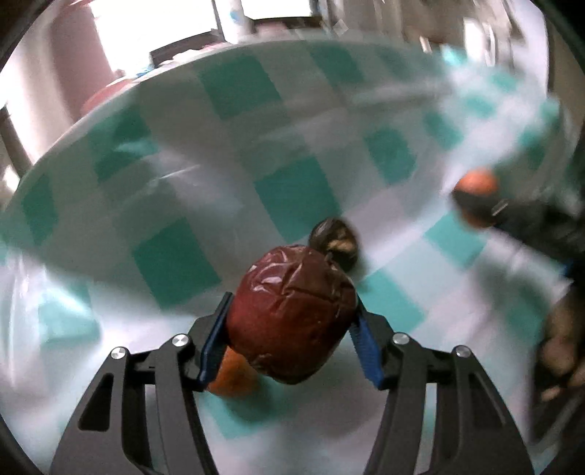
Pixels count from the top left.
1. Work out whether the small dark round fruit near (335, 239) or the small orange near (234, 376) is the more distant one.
The small dark round fruit, by depth.
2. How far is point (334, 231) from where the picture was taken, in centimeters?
It's roughly 16.1 cm from the lens.
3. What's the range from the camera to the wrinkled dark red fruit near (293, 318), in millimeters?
It's roughly 80 mm from the lens.
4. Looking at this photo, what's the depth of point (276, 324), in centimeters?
Roughly 7.9 cm from the viewpoint.
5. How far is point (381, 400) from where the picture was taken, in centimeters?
That's 10.5 cm.
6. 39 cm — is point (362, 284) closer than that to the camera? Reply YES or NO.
YES
